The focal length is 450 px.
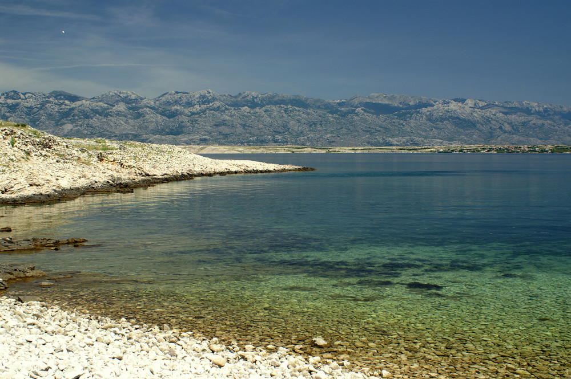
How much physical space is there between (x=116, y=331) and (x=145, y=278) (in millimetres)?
5441

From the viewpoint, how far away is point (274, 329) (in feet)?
40.5

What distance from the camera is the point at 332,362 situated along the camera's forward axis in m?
10.2

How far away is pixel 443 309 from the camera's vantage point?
13.8 metres

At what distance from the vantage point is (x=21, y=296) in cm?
1447

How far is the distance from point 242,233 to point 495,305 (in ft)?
52.7

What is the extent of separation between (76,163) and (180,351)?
58.3 m

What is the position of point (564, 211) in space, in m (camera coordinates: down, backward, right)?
(1.78, -36.31, 22.36)

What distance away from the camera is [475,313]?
1341cm

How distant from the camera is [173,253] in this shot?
853 inches

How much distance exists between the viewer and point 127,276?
17500 mm

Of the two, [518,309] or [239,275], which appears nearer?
[518,309]

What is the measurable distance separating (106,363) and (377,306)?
792 cm

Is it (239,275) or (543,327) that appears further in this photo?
(239,275)

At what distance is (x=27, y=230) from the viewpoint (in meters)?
27.8

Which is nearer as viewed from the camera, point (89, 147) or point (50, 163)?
point (50, 163)

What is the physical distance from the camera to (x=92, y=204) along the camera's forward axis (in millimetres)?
42000

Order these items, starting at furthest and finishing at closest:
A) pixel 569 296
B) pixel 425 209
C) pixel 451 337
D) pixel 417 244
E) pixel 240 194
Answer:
pixel 240 194 → pixel 425 209 → pixel 417 244 → pixel 569 296 → pixel 451 337

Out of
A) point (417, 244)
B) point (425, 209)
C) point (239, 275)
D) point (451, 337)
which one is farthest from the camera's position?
point (425, 209)

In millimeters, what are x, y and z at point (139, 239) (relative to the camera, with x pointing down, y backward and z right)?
(2764, -24922, -8057)

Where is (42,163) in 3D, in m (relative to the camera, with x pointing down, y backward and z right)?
(-3.26, -56.22, -30.15)

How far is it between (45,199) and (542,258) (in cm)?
4251

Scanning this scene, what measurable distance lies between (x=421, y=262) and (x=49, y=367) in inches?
595
